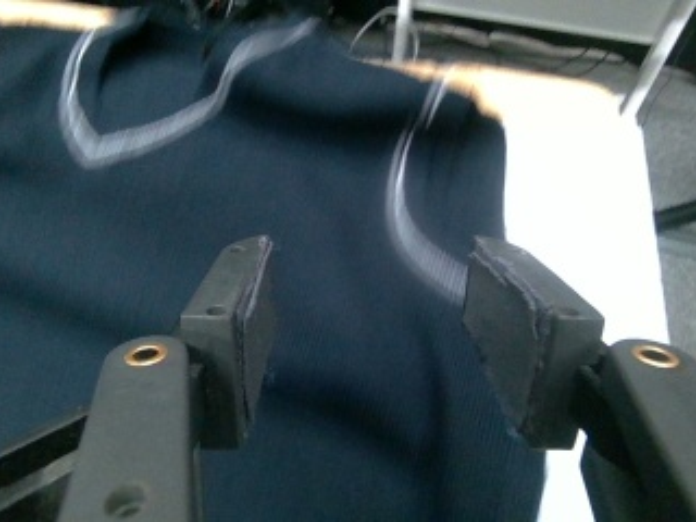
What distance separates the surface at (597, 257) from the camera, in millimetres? 232 millimetres
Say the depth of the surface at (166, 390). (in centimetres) 6.3 centimetres
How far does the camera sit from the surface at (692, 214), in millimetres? 1085 millimetres
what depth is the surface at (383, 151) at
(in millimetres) 273 millimetres
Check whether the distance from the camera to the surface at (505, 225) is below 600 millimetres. Yes
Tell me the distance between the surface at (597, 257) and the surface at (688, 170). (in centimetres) 142.0 centimetres
